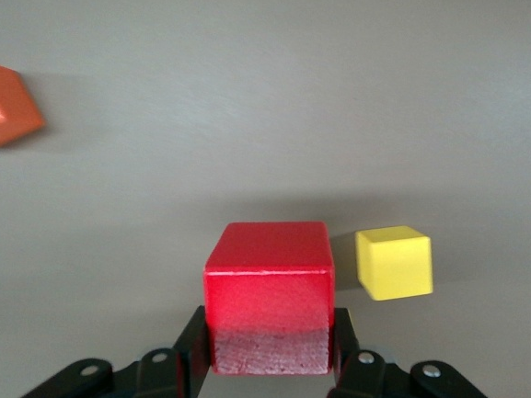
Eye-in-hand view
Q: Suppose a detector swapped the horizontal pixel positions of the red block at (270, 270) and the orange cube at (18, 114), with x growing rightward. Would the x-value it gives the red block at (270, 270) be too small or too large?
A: Too small
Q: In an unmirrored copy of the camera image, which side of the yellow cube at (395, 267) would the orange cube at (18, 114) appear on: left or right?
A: Left
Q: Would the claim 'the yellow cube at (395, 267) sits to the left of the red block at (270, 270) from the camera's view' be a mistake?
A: Yes
